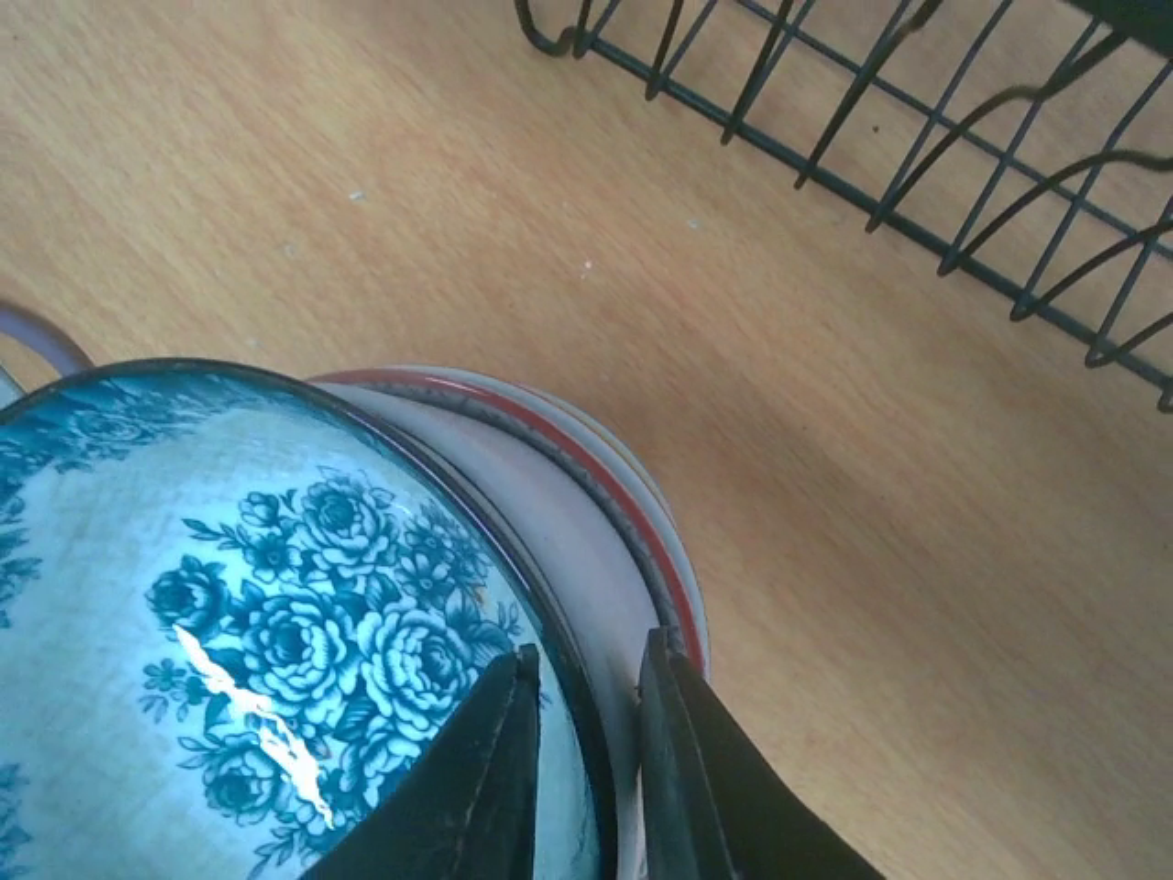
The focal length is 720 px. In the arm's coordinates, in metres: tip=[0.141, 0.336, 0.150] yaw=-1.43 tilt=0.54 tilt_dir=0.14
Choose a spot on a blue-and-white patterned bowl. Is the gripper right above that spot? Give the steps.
Blue-and-white patterned bowl: at (275, 605)
Where the gripper would land: (586, 690)
Error right in the picture: about -0.064 m
Error up in the picture: about 0.003 m
Picture right, in the arm's axes = (cos(yaw), sin(yaw)) = (cos(-1.43), sin(-1.43)) = (0.140, -0.990)
Picture up, in the arm's axes = (-sin(yaw), cos(yaw)) = (0.990, 0.140)
Move = error right * picture right + error up * picture up = -0.064 * (0.140, -0.990) + 0.003 * (0.990, 0.140) = (-0.006, 0.064) m
New position = tip + move = (0.141, 0.336) + (-0.006, 0.064) = (0.135, 0.400) m
Distance to move = sqrt((-0.006)^2 + 0.064^2) = 0.064 m
Lined up (within 0.02 m)? 0.064 >= 0.02, so no
